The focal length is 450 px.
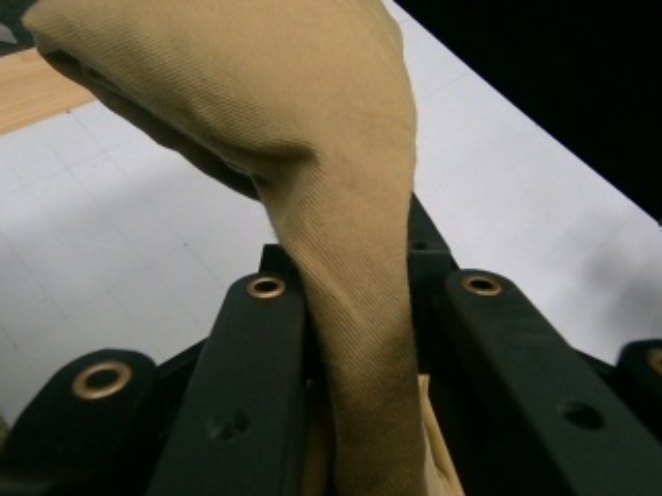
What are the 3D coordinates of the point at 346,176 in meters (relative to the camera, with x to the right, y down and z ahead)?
(0.003, -0.014, 0.086)

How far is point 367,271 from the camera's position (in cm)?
8.3

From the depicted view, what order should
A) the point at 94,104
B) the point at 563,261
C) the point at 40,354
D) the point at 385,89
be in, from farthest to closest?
the point at 563,261 → the point at 94,104 → the point at 40,354 → the point at 385,89

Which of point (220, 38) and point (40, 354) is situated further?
point (40, 354)

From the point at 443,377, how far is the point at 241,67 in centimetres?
6.9

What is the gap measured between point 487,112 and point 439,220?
0.173 m

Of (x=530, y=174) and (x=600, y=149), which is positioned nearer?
(x=530, y=174)

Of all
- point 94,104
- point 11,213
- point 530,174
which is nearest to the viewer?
point 11,213

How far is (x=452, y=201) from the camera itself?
0.423 meters

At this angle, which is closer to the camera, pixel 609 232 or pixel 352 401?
pixel 352 401

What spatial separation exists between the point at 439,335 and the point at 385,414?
0.059 feet

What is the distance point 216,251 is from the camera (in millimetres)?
328

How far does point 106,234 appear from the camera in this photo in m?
0.310

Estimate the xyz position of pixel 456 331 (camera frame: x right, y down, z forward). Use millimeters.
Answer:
(21, 14, 74)

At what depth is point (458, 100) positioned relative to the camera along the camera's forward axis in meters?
0.497

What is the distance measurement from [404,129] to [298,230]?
34 mm

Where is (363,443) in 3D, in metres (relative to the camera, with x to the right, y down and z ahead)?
(0.006, 0.037, 0.084)

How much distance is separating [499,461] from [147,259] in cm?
29.3

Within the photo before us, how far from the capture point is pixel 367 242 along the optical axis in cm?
8.4

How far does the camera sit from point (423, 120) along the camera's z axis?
0.467 metres

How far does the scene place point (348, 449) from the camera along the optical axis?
8.4 cm

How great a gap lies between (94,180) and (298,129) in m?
0.298

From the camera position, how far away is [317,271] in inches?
3.21
